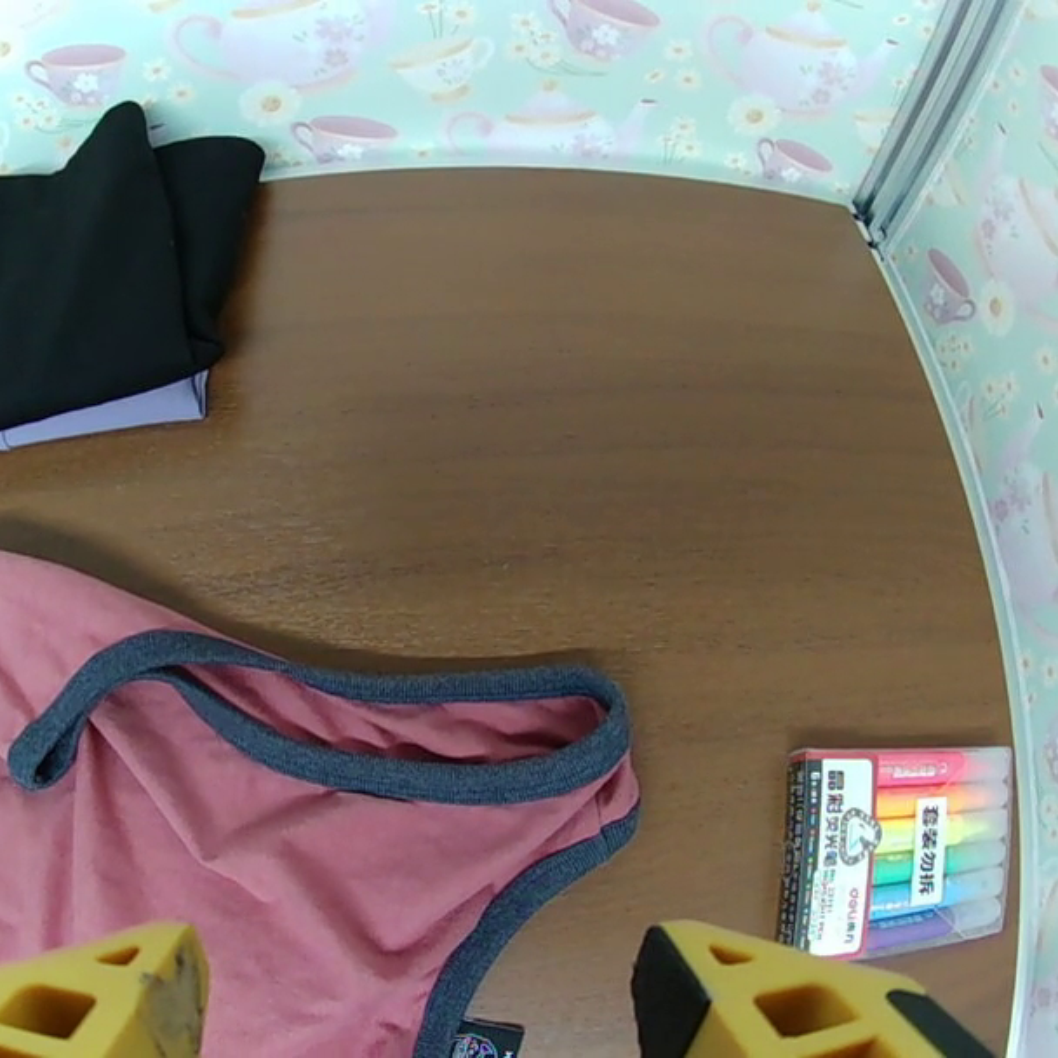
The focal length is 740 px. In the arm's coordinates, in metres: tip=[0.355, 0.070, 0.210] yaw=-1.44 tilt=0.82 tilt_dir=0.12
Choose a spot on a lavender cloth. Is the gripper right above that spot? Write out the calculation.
Lavender cloth: pixel (79, 425)
Spot straight below the gripper: (437, 872)
Gap right in the image ≈ -0.182 m
Gap up in the image ≈ 0.203 m
Image right, in the arm's axes = (cos(yaw), sin(yaw)) = (cos(-1.44), sin(-1.44)) = (0.130, -0.991)
Image up, in the arm's axes = (-sin(yaw), cos(yaw)) = (0.991, 0.130)
Move = gap right · image right + gap up · image up = -0.182 · (0.130, -0.991) + 0.203 · (0.991, 0.130) = (0.178, 0.207) m
Target = tip + move = (0.355, 0.070) + (0.178, 0.207) = (0.533, 0.277) m
Distance to move = √(0.178² + 0.207²) = 0.273 m
Lined up (within 0.02 m)? 0.273 ≥ 0.02, so no
